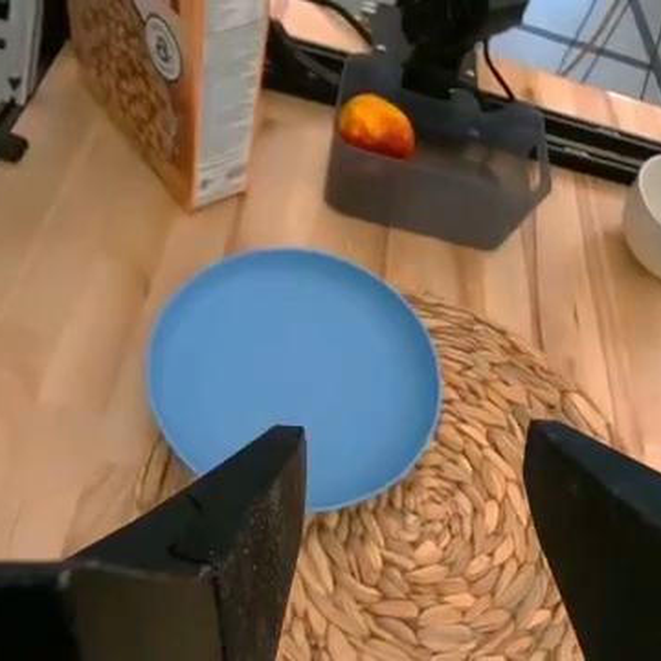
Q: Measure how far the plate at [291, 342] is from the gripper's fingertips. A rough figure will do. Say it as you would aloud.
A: thirty-three centimetres
